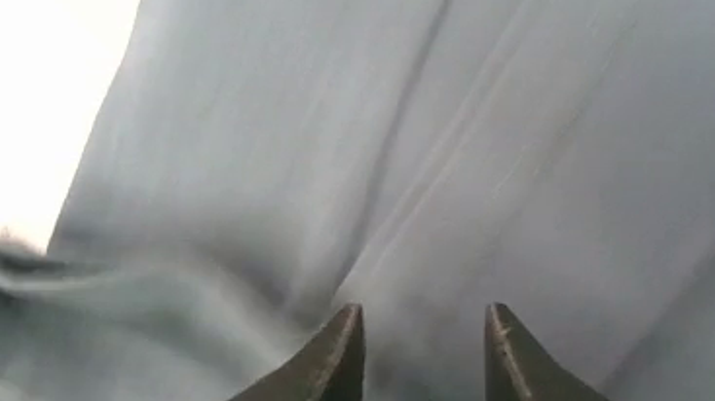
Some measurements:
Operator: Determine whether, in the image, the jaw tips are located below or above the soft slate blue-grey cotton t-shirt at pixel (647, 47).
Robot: below
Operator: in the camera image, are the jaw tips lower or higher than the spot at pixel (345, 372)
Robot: higher
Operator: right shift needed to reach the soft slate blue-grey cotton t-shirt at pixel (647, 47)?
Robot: yes
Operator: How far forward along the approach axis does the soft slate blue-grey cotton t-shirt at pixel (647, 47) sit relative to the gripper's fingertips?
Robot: approximately 6.3 cm
